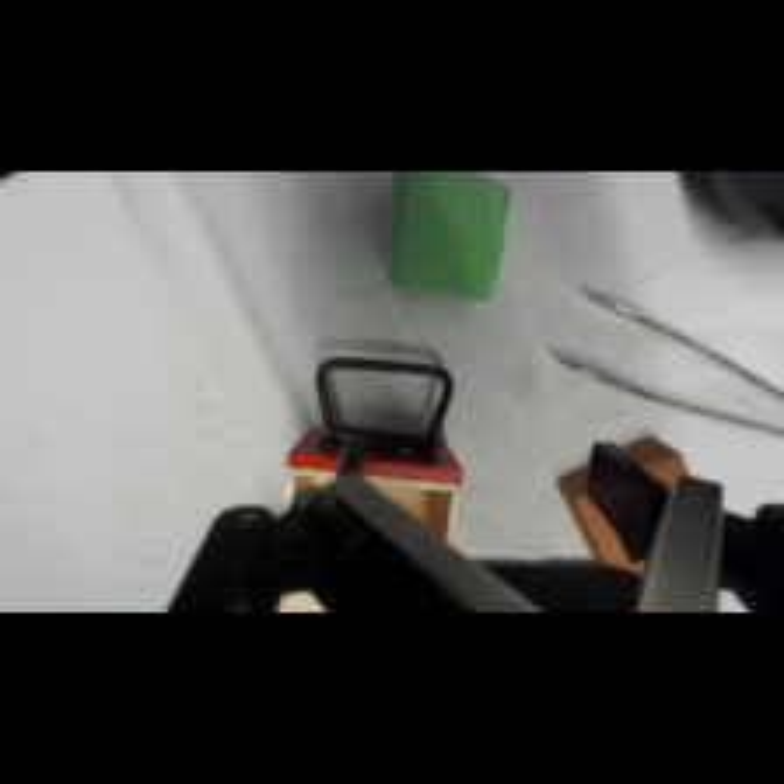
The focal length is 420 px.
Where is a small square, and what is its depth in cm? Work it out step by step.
Location: (449, 225)
Edge pixels: (397, 226), (501, 240)
Span in pixels = √((501 − 397)² + (240 − 226)²) = 105 px
Real span ≈ 7.6 cm
Depth = focal length × real span ÷ span in pixels = 420 × 7.6 ÷ 105 = 30.4 cm
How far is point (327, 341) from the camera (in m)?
0.348
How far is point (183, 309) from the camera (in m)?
0.342
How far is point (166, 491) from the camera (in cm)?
37.9
